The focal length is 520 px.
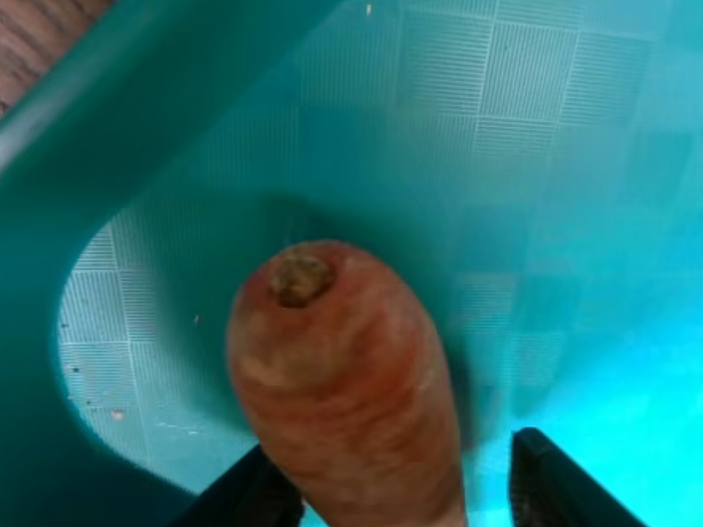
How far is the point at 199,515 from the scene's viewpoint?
0.06 m

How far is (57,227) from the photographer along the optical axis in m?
0.07

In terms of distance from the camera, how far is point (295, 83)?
0.232 feet

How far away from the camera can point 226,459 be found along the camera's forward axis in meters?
0.10

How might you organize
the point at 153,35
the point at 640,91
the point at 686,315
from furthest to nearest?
the point at 686,315 > the point at 640,91 > the point at 153,35

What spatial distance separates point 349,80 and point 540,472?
0.205ft

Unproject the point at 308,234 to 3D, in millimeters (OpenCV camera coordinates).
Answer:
(-6, -5, 81)

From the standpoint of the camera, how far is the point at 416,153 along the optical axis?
7.6 centimetres

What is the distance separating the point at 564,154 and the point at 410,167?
0.03 m

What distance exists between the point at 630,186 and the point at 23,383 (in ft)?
0.32

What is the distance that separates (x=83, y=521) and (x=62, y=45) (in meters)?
0.07

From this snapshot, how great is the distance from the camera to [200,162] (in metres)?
0.07

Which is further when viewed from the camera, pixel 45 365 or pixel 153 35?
pixel 45 365

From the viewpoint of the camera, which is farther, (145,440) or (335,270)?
(145,440)

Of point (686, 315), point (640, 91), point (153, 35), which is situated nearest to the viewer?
point (153, 35)

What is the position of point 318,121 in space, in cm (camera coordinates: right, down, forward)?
(-0.4, -2.0, 7.3)

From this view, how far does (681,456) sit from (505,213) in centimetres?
8.7

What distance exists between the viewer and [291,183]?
7.7cm

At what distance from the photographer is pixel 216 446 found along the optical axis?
3.78 inches

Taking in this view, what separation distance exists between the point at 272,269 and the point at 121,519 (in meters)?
0.05

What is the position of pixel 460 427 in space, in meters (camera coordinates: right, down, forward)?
(0.022, 0.033, 0.103)

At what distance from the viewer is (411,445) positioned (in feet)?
0.22
